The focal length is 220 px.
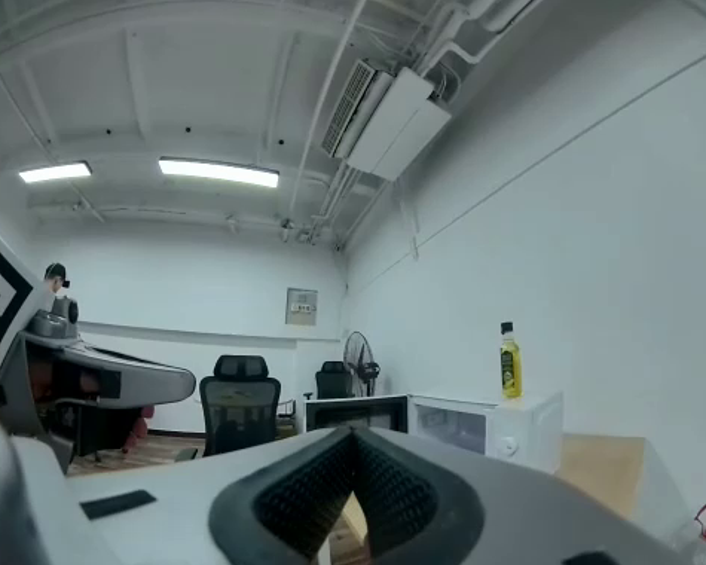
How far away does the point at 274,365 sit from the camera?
2855 mm

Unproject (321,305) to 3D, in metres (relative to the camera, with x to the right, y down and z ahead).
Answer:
(-0.471, 0.343, 3.339)

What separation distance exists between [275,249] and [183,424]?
2786 mm

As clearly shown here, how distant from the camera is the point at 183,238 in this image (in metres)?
2.87

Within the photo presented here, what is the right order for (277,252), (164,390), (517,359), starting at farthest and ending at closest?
(277,252) → (517,359) → (164,390)

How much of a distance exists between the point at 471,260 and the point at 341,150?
57.60 inches

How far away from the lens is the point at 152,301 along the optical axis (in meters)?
2.48

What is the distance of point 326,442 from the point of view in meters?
0.09

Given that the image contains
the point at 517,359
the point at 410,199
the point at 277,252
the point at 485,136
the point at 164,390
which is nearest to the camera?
the point at 164,390

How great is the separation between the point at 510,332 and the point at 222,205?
3.45m

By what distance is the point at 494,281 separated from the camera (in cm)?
120.6

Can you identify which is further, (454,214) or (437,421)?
(454,214)

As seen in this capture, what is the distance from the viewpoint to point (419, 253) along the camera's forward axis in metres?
1.96

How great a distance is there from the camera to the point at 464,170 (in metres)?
1.57

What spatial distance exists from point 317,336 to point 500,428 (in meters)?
2.96

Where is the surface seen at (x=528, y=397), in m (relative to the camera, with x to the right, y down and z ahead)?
(0.453, 0.284, 0.439)

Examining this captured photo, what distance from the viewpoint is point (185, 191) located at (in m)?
2.63

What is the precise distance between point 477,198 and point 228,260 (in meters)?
3.11

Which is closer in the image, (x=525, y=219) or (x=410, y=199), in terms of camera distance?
(x=525, y=219)

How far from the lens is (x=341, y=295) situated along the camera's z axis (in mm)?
3496

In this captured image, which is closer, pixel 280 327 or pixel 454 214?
pixel 454 214

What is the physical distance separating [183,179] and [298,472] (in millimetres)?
3528

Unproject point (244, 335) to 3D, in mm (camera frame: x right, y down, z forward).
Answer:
(-1472, 687, 2811)
